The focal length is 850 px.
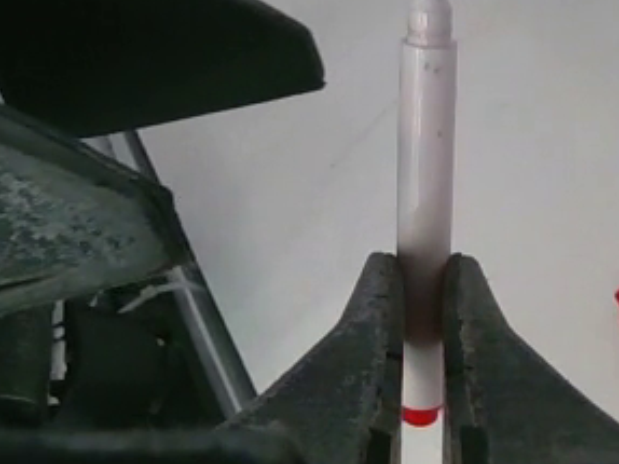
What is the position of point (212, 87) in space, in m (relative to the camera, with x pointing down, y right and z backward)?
(-0.031, -0.020, -0.181)

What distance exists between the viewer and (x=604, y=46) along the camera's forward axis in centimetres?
34.9

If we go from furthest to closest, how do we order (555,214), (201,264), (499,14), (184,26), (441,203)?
(201,264) → (499,14) → (555,214) → (184,26) → (441,203)

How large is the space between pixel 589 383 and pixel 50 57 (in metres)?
0.23

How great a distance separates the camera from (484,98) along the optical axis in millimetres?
382

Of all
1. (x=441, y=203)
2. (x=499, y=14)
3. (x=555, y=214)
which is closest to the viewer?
(x=441, y=203)

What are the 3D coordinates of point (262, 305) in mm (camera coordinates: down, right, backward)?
(36, -22, -434)

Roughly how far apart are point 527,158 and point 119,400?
22.1 centimetres

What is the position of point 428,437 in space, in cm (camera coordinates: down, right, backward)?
(8.5, 5.0, -35.5)

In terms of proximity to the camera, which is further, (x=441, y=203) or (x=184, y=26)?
(x=184, y=26)

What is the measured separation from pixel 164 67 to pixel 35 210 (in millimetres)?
73

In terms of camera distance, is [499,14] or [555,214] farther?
[499,14]

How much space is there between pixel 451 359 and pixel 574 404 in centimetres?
2.5

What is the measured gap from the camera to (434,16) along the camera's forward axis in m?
0.12

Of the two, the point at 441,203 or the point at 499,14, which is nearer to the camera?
the point at 441,203

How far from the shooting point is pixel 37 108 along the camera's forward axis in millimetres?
197

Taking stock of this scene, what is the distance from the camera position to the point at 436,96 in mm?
128

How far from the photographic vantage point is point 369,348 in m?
0.10

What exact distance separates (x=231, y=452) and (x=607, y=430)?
4.9 centimetres

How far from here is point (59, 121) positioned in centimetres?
19.7

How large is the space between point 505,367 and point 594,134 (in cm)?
27.3

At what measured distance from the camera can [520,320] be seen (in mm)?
342

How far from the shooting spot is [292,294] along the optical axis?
0.42m
